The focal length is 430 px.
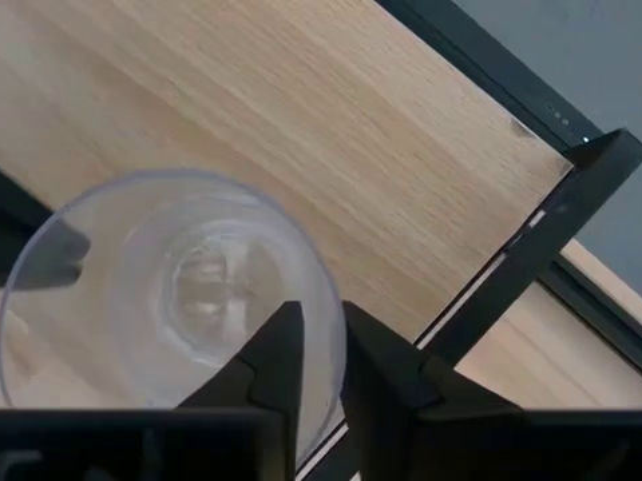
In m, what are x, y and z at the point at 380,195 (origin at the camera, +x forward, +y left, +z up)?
(0.174, -0.023, 0.018)

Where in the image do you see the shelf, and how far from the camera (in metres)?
(298, 120), 0.176 metres

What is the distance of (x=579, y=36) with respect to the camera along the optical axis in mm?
1225

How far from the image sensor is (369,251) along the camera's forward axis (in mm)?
172

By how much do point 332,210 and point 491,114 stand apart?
7.4 centimetres

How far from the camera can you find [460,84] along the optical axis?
0.179 m

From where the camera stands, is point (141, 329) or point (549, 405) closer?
point (141, 329)

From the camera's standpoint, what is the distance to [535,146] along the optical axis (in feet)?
0.581

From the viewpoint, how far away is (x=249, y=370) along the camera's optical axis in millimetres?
68

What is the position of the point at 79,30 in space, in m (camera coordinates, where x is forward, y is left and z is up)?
(0.177, 0.104, 0.090)

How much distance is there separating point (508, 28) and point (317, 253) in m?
1.298

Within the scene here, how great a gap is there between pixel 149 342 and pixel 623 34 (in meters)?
1.497

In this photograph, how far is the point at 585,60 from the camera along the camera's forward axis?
1.221 meters

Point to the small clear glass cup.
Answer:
(171, 301)

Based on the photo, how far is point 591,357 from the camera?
31.2 cm

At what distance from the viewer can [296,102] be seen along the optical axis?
17.6cm

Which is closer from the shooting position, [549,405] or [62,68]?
[62,68]

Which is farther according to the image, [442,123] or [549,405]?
[549,405]

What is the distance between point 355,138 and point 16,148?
142mm
